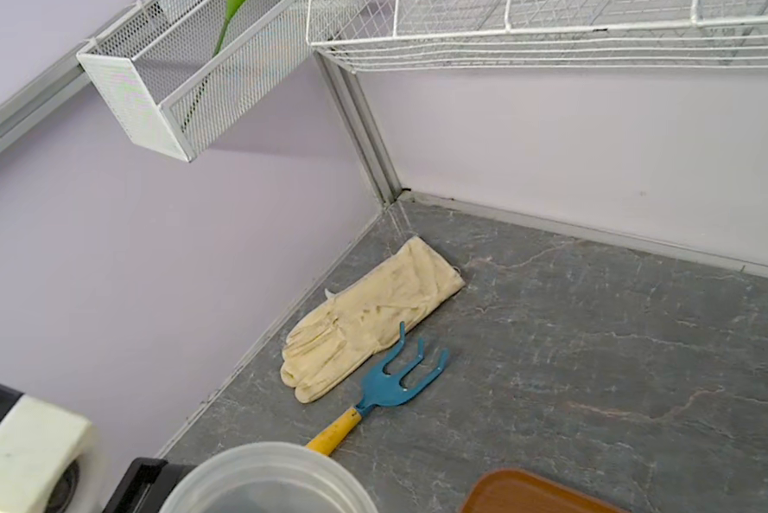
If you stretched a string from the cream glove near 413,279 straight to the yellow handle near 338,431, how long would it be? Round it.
22 centimeters
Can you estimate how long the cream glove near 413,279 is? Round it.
24 centimeters
